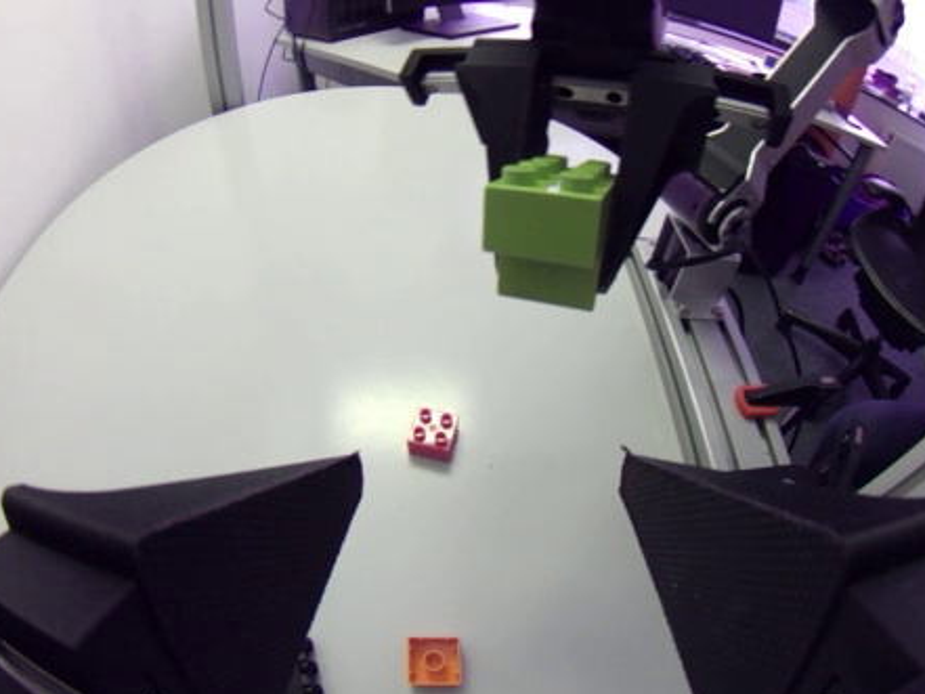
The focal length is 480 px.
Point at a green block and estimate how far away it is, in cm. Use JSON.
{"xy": [544, 212], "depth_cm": 11.8}
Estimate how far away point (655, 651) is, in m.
0.256
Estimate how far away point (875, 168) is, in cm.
208.5
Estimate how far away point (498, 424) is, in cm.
36.8
